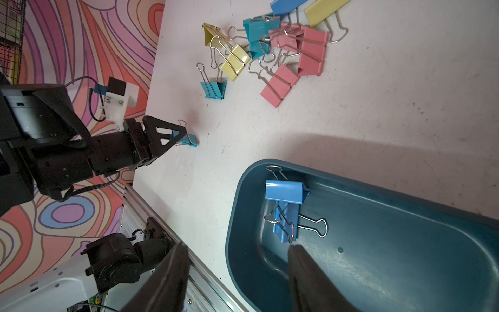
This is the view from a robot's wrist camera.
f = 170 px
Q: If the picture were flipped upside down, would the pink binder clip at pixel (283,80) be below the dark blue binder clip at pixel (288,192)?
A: yes
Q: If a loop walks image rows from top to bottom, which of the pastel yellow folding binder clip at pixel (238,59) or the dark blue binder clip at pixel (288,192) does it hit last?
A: the dark blue binder clip
